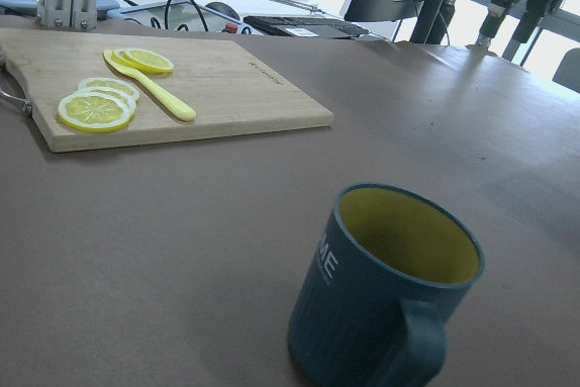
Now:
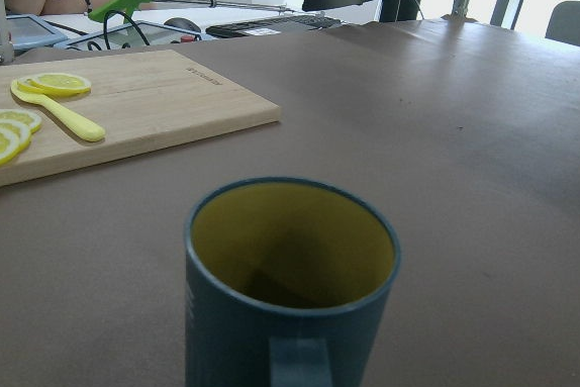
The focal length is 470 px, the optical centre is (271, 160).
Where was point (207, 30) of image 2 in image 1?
[246, 20]
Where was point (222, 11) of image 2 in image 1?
[260, 2]
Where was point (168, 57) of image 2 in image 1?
[231, 48]
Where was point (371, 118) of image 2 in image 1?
[407, 136]
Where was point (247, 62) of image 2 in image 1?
[296, 63]
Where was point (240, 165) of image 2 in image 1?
[302, 161]
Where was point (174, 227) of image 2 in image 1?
[256, 206]
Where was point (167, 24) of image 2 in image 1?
[208, 7]
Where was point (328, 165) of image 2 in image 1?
[375, 173]
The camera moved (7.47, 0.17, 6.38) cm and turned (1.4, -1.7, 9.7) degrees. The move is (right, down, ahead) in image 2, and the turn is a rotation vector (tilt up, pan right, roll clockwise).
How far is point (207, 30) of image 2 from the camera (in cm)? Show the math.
In image 1: (246, 20)
Lens distortion: small
Corrected for the turn = (246, 20) rotated by (-1.4, 1.7, -9.7) degrees = (238, 38)
Parallax in x = 238 - 207 = 31 px
Pixels from centre = 238 - 271 = -33 px
Depth = (focal length · move right - pixels from centre · move ahead) / parallax = (470 · 7.47 - (-33) · 6.38) / 31 = (3510.9 - (-210.54)) / 31 = 3721.44 / 31 = 120.0 cm
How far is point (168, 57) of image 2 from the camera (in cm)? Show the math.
In image 1: (231, 48)
Lens distortion: small
Corrected for the turn = (231, 48) rotated by (-1.4, 1.7, -9.7) degrees = (228, 67)
Parallax in x = 228 - 168 = 60 px
Pixels from centre = 228 - 271 = -43 px
Depth = (focal length · move right - pixels from centre · move ahead) / parallax = (470 · 7.47 - (-43) · 6.38) / 60 = (3510.9 - (-274.34)) / 60 = 3785.24 / 60 = 63.1 cm
